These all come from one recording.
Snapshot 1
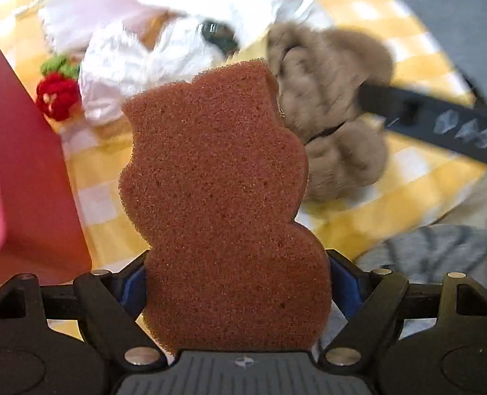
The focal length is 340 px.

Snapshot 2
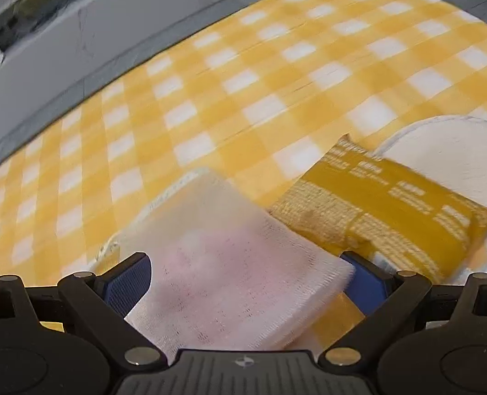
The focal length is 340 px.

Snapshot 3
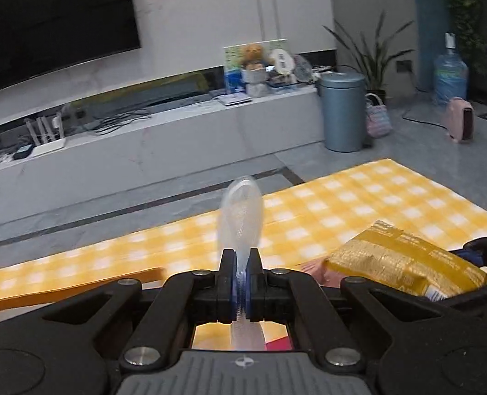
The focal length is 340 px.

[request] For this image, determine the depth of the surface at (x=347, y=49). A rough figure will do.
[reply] The camera is 200 cm from the surface at (x=347, y=49).
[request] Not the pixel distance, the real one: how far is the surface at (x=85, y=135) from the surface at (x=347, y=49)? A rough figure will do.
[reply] I get 168 cm.
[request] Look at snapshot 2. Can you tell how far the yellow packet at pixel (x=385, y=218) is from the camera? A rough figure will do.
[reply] Close to 14 cm.
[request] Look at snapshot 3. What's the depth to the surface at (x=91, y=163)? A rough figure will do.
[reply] Around 160 cm.
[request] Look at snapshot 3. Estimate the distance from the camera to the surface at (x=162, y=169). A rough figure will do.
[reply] 173 cm from the camera.
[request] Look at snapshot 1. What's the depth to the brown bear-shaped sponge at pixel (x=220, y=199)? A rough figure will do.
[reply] The depth is 10 cm.
